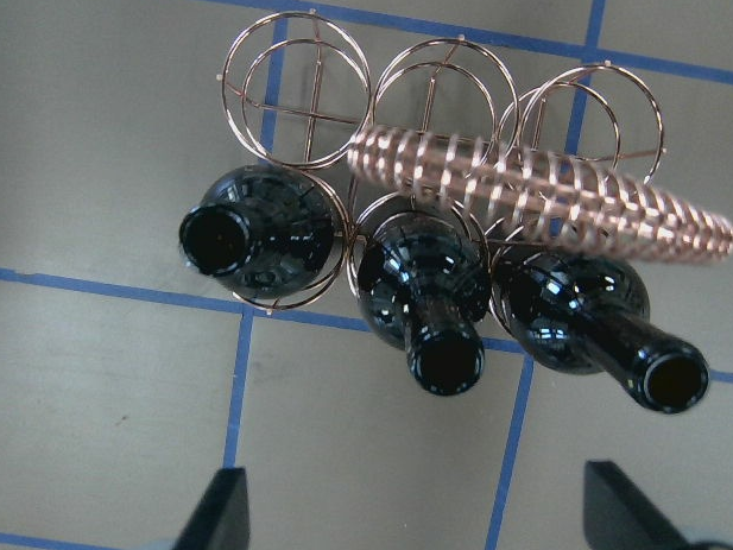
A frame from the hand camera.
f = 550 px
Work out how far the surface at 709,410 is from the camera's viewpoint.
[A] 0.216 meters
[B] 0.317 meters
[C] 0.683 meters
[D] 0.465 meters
D
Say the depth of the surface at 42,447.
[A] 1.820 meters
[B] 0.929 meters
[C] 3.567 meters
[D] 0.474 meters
D
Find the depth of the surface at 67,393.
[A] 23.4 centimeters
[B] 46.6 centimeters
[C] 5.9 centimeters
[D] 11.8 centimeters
B
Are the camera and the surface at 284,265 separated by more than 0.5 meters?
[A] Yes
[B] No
B
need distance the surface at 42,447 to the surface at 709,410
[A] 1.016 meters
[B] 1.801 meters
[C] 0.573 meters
C
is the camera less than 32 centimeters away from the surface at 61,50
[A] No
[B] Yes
A
